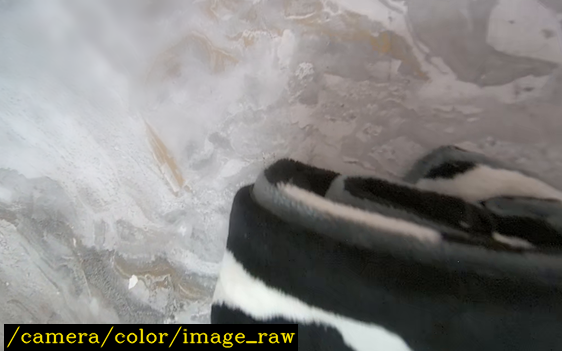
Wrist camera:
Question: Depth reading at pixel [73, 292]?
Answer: 28.6 centimetres

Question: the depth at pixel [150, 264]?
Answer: 25.8 centimetres

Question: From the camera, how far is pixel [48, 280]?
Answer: 29.5 centimetres

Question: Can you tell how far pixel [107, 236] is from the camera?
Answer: 26.7 centimetres

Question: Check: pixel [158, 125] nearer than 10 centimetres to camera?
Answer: no

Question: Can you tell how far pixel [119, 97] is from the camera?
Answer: 24.7 centimetres

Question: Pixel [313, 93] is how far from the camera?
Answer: 21.0 centimetres

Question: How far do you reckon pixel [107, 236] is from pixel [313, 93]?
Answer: 18.0 centimetres

